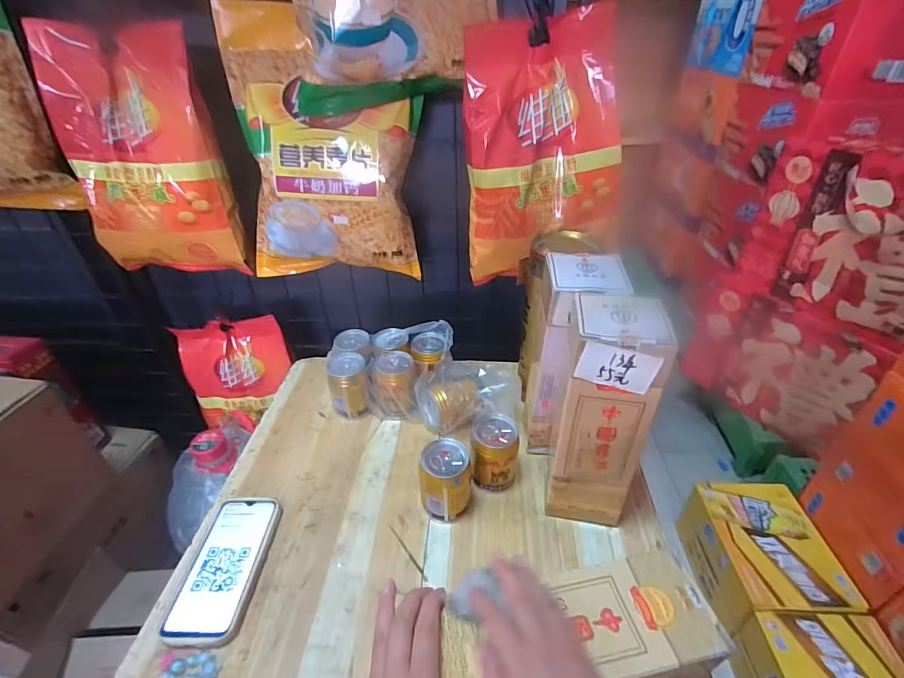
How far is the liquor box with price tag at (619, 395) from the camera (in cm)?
50.9
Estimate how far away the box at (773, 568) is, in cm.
94.3
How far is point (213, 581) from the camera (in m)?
0.51
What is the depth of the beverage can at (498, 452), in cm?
58.9
